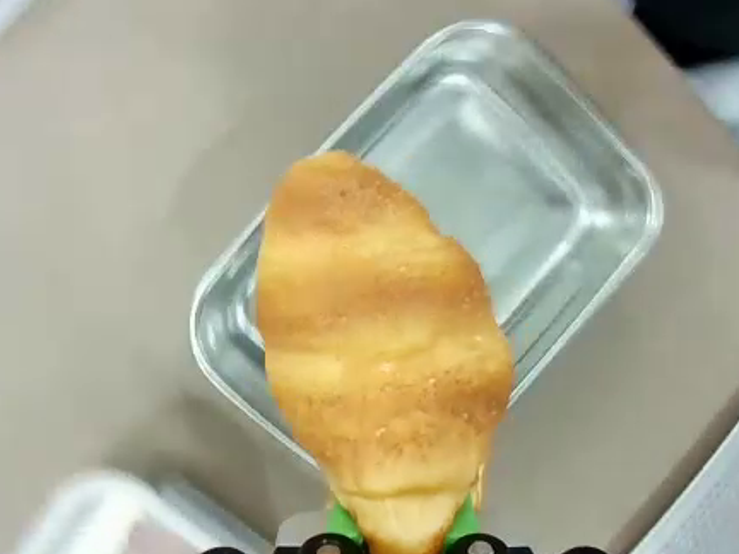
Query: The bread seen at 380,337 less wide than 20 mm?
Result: No
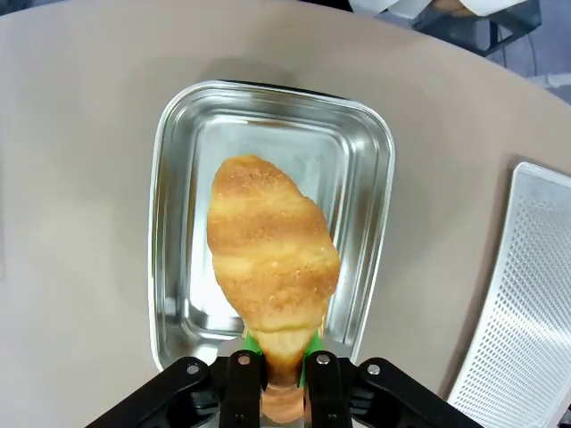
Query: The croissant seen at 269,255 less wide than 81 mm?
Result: Yes
